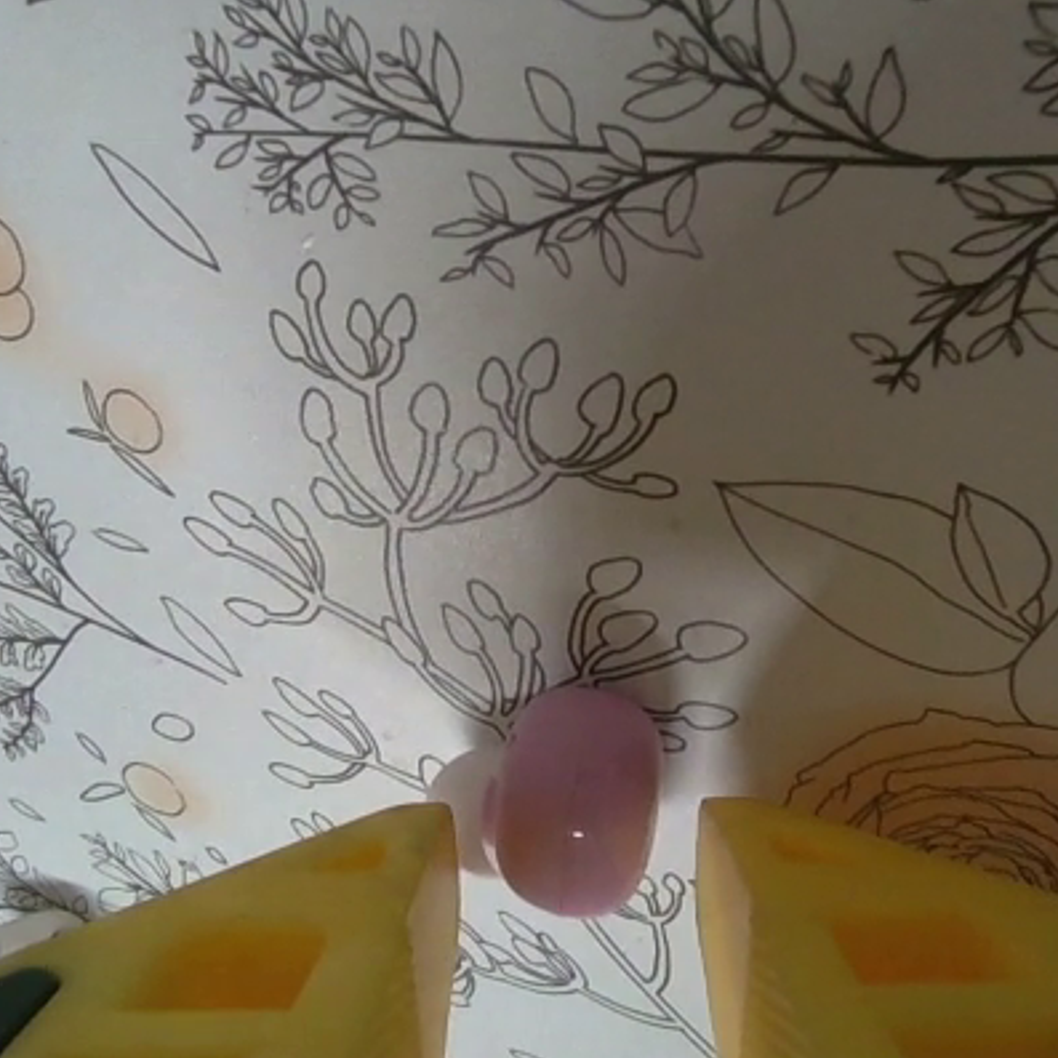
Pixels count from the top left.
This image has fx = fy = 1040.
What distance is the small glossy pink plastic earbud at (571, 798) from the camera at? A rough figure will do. From the lens, the small glossy pink plastic earbud at (571, 798) is about 4 inches away.
